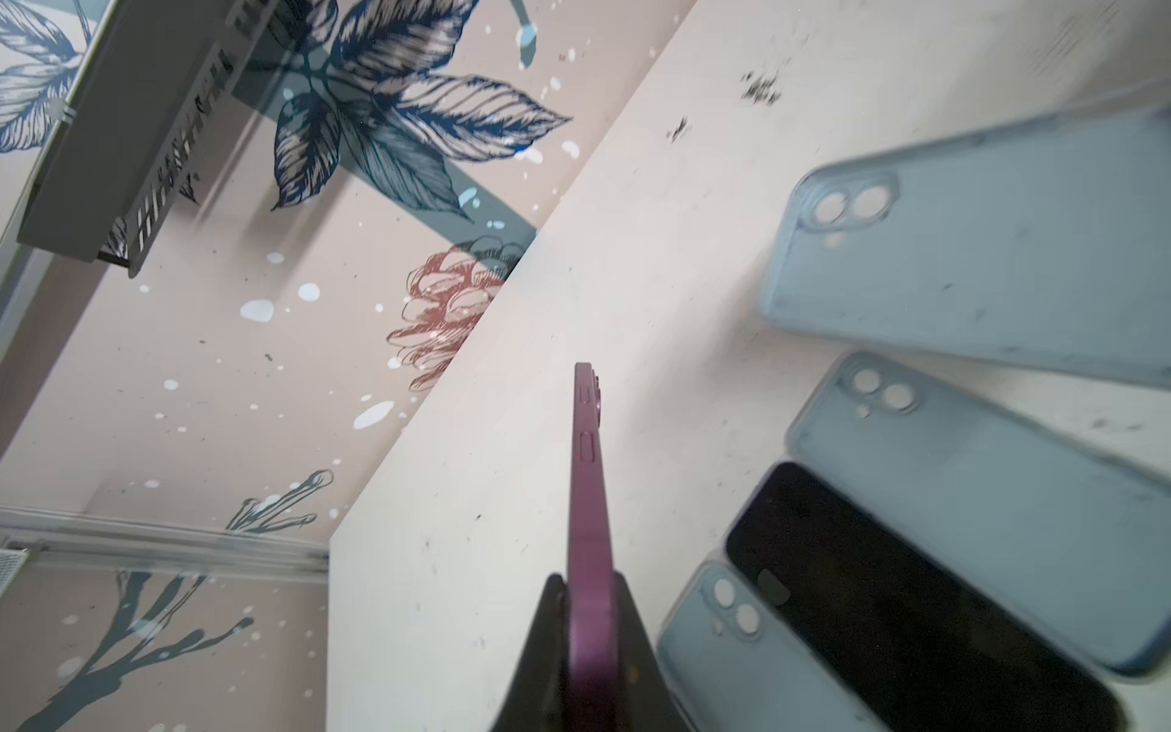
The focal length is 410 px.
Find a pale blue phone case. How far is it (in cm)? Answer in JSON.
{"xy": [1046, 522], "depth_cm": 18.1}
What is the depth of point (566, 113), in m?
0.564
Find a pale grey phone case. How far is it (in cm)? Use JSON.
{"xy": [1006, 260], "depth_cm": 13.6}
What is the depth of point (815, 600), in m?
0.220
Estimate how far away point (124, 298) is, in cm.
45.6
